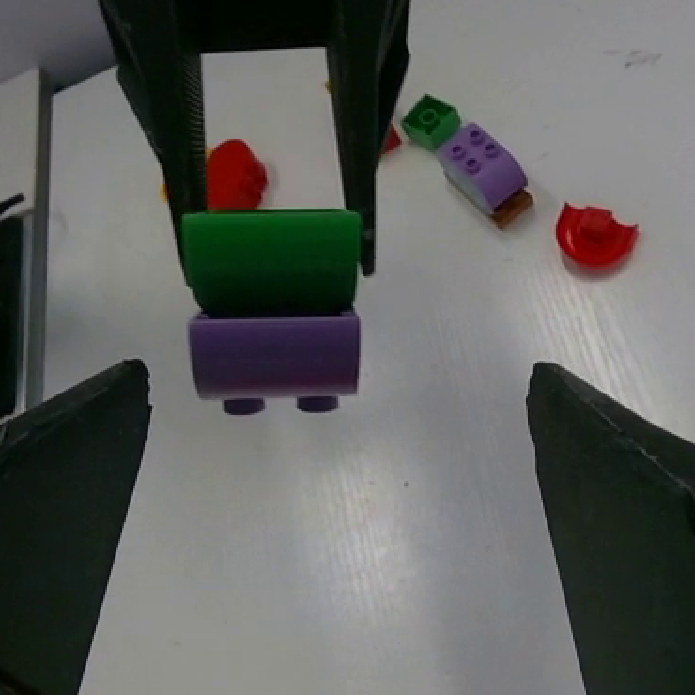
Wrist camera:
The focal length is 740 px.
With y measured downward from the top of the image, whose center has the lower y number, the green brick at column 432, row 121 or the purple lego at column 248, row 359?
The green brick
Assuming the lens faces south, is the purple brick at column 474, row 158 east or west of the purple lego at column 248, row 359?
West
Of the purple brick at column 474, row 158 and the purple lego at column 248, row 359, is the purple lego at column 248, row 359 the one that isn't nearer the camera?
No
If the gripper drifted off the purple lego at column 248, row 359 and ended up over the purple brick at column 474, row 158, which way did it drift, right or left?
Right
Which wording, farther from or closer to, turns 'the purple lego at column 248, row 359 is ___ the lens than the green brick at column 432, row 121' into an incorrect statement?
Farther from
